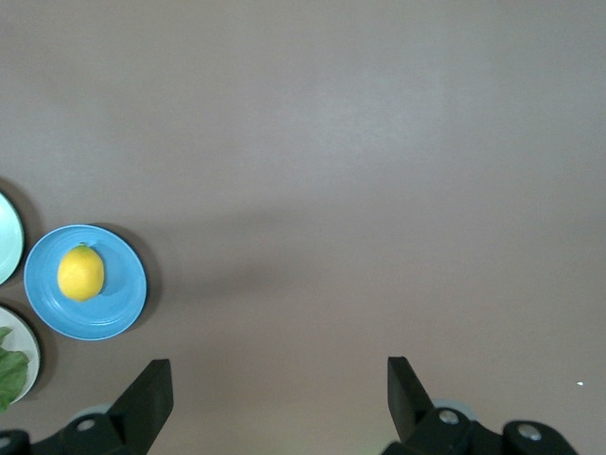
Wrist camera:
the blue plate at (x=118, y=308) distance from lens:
24.0 inches
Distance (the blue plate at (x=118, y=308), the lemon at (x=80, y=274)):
3.7 inches
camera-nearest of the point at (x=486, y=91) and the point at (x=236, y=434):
the point at (x=486, y=91)
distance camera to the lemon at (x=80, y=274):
21.6 inches
